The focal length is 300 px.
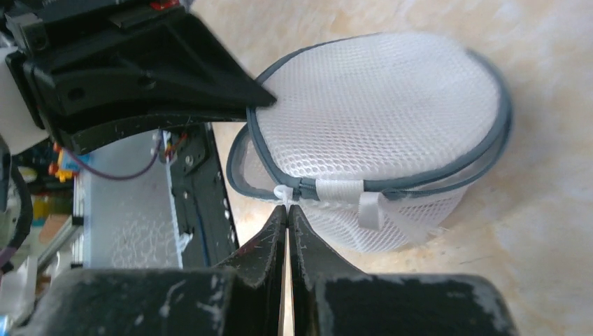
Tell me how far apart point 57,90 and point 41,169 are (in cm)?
324.7

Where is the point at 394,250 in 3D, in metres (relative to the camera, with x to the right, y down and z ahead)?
(0.084, 0.070, 0.261)

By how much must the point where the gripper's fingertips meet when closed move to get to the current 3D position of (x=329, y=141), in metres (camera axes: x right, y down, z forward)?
(0.022, -0.037, 0.021)

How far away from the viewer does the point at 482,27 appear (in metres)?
0.25

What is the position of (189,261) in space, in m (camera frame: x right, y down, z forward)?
(-0.157, 0.133, 0.439)

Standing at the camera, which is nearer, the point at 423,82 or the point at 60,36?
the point at 60,36

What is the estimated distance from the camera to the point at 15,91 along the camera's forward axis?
147mm

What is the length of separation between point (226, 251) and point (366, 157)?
295 mm

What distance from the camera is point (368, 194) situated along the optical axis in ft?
0.49

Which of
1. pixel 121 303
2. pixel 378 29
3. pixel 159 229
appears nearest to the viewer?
pixel 121 303

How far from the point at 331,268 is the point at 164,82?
141 millimetres

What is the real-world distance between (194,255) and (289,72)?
323 millimetres

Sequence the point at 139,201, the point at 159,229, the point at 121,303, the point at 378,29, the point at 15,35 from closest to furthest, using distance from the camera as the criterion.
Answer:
1. the point at 121,303
2. the point at 15,35
3. the point at 378,29
4. the point at 159,229
5. the point at 139,201

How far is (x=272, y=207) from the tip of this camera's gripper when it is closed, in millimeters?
215

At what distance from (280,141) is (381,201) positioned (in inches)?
2.61

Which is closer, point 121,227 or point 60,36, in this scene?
point 60,36

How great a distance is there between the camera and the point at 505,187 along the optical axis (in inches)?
8.63

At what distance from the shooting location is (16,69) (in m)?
0.14

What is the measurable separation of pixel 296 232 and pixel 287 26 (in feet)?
1.21

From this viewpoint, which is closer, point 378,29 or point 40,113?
point 40,113

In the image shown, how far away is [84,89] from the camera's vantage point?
0.14m

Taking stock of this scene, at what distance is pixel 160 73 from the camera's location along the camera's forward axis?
17.5cm

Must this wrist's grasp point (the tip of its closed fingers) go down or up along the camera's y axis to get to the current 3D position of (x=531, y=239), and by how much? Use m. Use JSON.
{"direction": "down", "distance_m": 0.027}

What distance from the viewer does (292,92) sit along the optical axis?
203mm

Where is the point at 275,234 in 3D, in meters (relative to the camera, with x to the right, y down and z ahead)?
(-0.007, 0.022, 0.102)

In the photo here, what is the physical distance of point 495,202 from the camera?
0.22m

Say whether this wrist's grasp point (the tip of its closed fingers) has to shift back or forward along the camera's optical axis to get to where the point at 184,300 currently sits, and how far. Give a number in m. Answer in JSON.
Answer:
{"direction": "back", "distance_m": 0.118}
